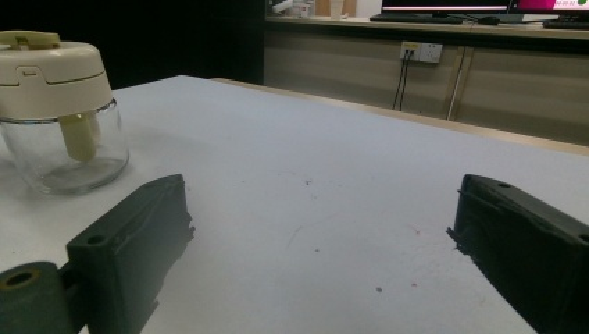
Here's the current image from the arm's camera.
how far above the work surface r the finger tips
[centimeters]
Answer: 8.8 centimetres
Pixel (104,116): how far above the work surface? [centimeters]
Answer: 6.0 centimetres
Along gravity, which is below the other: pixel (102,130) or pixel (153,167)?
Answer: pixel (153,167)
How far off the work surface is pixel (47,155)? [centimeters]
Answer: 3.9 centimetres
